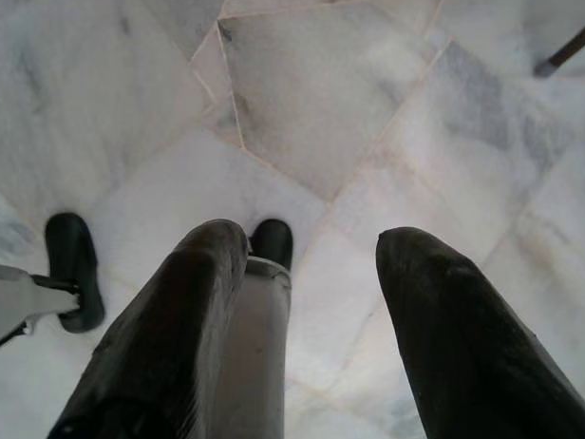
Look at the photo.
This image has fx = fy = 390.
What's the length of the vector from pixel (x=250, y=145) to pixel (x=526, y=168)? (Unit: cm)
roughly 46.4 centimetres
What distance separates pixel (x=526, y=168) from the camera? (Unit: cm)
roughly 62.9 centimetres
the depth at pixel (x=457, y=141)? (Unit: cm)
roughly 62.1 centimetres
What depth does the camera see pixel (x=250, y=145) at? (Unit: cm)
roughly 61.2 centimetres
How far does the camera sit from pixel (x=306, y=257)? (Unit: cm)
roughly 62.9 centimetres
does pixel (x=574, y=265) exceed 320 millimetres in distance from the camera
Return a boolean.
true
